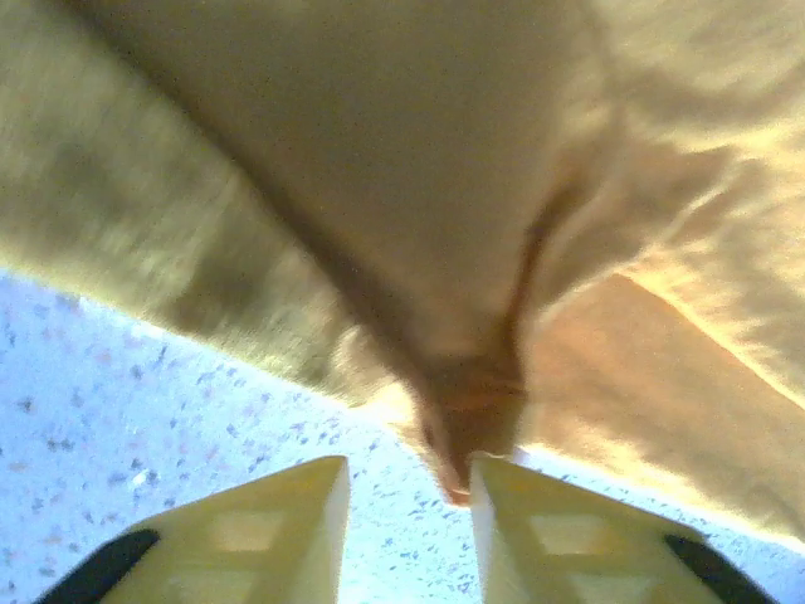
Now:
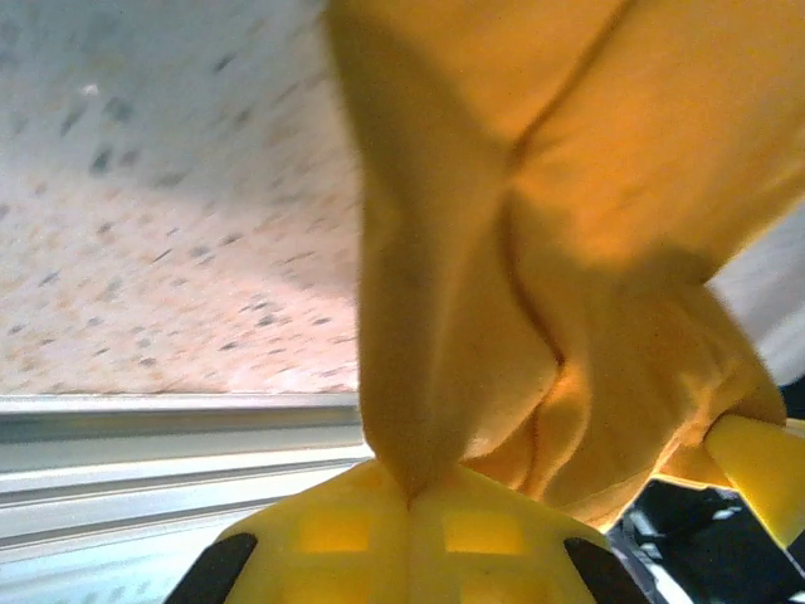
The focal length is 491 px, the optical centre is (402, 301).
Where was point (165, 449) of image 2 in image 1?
out of view
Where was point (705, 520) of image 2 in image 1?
out of view
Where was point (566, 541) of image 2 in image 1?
on the gripper
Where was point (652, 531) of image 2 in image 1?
out of view
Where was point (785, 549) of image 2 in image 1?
out of view
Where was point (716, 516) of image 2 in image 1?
out of view
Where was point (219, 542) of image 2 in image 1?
on the gripper
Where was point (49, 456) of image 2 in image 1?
out of view
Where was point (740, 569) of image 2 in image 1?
out of view
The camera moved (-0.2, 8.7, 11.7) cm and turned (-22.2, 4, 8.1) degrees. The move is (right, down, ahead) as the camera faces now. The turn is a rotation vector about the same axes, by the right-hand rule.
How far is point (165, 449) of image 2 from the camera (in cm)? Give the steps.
Match in image 1: out of view, so can't triangulate
Depth: about 16.2 cm
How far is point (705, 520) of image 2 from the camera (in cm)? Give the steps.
Match in image 1: out of view, so can't triangulate
Depth: about 37.8 cm
